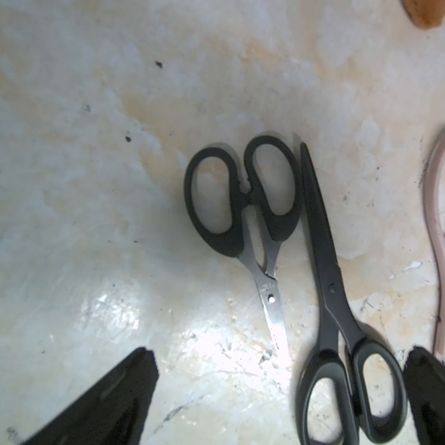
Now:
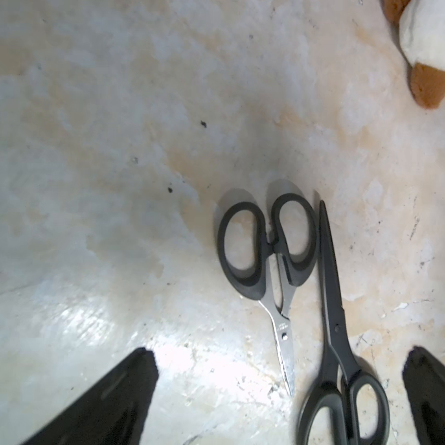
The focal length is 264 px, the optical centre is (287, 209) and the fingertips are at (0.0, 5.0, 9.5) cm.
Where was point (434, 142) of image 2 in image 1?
[441, 71]
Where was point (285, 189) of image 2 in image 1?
[258, 133]
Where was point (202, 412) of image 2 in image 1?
[185, 382]
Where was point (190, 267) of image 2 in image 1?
[158, 222]
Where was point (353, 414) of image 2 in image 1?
[360, 388]
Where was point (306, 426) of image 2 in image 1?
[304, 399]
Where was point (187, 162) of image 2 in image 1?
[144, 108]
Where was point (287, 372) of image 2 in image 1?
[279, 340]
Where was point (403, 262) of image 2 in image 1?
[411, 214]
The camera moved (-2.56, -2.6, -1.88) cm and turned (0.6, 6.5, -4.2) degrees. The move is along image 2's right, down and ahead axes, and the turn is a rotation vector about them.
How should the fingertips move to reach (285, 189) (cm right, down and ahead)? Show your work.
Match in image 1: (258, 133)
Lens distortion: small
Corrected for the turn = (258, 133) rotated by (-0.6, -6.5, 4.2) degrees = (233, 132)
Parallax in y = 132 − 189 = -57 px
Pixels from centre = 132 − 209 = -77 px
Depth = (focal length × move down − pixels from centre × move ahead) ÷ parallax = (264 × (-2.6) − (-77) × (-1.88)) ÷ (-57) = (-686.4 − 144.76) ÷ (-57) = -831.16 ÷ (-57) = 14.6 cm
Right of the camera = (x − centre x) × depth ÷ focal length = (285 − 287) × 14.6 ÷ 264 = -0.1 cm
Down from the camera = (y − centre y) × depth ÷ focal length = (189 − 209) × 14.6 ÷ 264 = -1.1 cm
Offset = (right, down, depth) − fingertips = (-0.1, -1.1, 14.6) − (0.0, 5.0, 9.5) = (-0.1, -6.1, 5.1) cm
Between the fingers? no
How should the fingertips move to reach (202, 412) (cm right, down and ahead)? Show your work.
Match in image 1: (185, 382)
Lens distortion: small
Corrected for the turn = (185, 382) rotated by (-0.6, -6.5, 4.2) degrees = (134, 386)
Parallax in x = 134 − 202 = -68 px
Pixels from centre = 134 − 287 = -153 px
Depth = (focal length × move right − pixels from centre × move ahead) ÷ parallax = (264 × (-2.56) − (-153) × (-1.88)) ÷ (-68) = (-675.84 − 287.64) ÷ (-68) = -963.48 ÷ (-68) = 14.2 cm
Right of the camera ≈ -4.5 cm
Down from the camera ≈ 10.2 cm
Offset = (right, down, depth) − fingertips = (-4.5, 10.2, 14.2) − (0.0, 5.0, 9.5) = (-4.5, 5.2, 4.7) cm
Between the fingers? no
